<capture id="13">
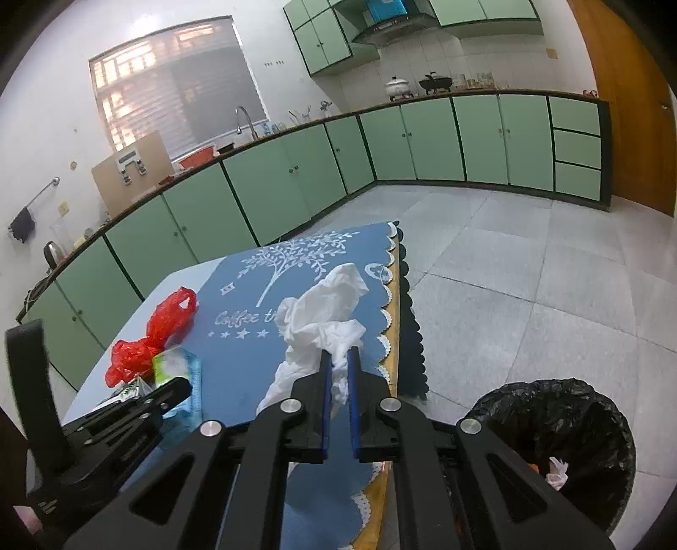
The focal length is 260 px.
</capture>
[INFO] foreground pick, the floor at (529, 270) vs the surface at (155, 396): surface at (155, 396)
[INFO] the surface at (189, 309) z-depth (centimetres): 33.7
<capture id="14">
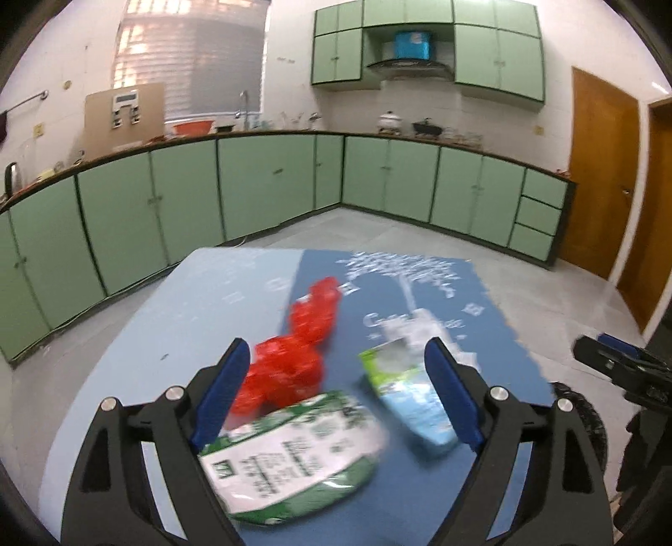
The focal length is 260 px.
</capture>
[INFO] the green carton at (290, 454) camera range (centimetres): 14.9
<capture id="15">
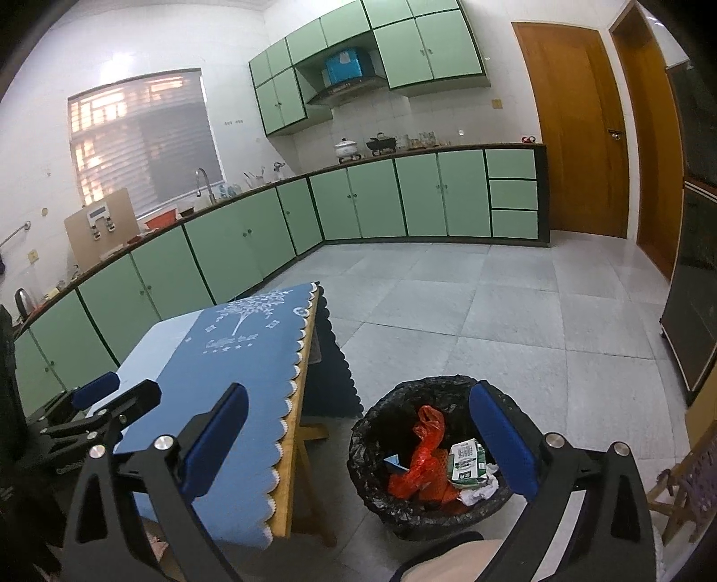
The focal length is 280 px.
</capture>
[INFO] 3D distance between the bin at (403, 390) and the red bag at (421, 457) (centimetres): 15.6
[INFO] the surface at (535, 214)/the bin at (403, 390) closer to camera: bin at (403, 390)
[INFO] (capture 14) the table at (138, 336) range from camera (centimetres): 25.5
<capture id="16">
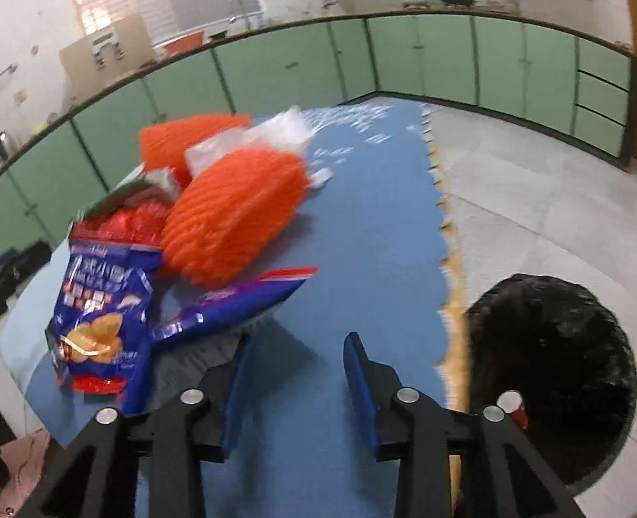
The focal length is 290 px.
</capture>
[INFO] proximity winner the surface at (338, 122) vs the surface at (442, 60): surface at (338, 122)
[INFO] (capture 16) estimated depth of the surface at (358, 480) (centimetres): 10.2
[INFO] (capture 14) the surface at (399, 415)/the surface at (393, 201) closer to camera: surface at (399, 415)
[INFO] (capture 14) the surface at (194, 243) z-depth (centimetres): 141.7
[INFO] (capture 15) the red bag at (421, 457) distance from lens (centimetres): 49.0
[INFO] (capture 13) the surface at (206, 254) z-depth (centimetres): 152.7
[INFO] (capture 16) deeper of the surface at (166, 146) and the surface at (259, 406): surface at (166, 146)
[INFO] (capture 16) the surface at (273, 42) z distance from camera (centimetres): 150.2
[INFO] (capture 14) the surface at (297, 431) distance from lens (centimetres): 16.5
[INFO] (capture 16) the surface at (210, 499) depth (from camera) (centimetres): 10.0
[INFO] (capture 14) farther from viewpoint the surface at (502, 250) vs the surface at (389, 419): surface at (502, 250)
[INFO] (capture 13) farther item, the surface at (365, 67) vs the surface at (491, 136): surface at (365, 67)
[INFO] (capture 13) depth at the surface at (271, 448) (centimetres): 5.6
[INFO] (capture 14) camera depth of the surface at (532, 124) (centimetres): 159.6
